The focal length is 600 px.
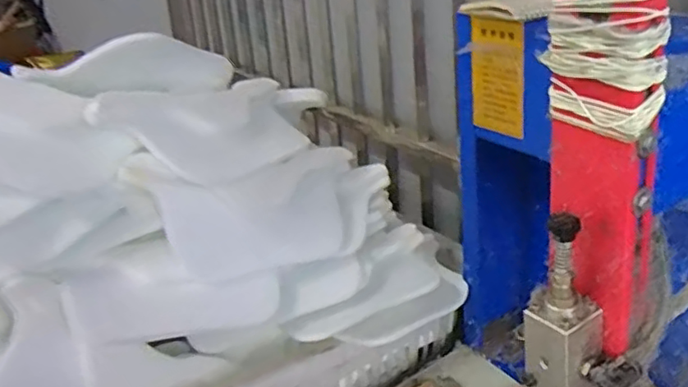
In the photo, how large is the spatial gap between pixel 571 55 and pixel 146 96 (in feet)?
1.628

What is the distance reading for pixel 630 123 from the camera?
291mm

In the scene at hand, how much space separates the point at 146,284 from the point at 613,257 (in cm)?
48.2

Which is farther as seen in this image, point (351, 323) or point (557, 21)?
point (351, 323)

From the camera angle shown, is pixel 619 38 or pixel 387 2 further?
pixel 387 2

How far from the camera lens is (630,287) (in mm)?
339

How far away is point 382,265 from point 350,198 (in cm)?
9.4

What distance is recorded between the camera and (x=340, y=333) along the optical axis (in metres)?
0.712

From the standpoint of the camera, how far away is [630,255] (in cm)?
32.5

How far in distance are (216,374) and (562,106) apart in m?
0.521

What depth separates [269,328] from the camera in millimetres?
682

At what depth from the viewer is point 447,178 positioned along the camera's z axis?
3.606 ft

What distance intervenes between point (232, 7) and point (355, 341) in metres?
1.155

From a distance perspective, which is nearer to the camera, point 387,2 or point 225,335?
point 225,335

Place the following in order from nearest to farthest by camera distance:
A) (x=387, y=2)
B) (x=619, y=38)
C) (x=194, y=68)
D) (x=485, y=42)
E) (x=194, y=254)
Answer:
(x=619, y=38), (x=485, y=42), (x=194, y=254), (x=194, y=68), (x=387, y=2)

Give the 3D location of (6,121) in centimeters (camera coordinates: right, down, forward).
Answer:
(-31.0, -7.3, 64.9)

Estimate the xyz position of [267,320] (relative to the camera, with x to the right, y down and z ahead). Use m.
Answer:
(-0.073, 0.130, 0.679)

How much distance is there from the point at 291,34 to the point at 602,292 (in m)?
1.192

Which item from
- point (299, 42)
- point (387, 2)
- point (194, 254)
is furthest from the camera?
point (299, 42)

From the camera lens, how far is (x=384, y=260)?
79.5cm

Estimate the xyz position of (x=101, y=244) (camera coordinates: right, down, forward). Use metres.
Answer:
(-0.229, 0.046, 0.668)

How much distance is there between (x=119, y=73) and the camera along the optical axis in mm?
749

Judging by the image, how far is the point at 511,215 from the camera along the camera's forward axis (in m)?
0.770
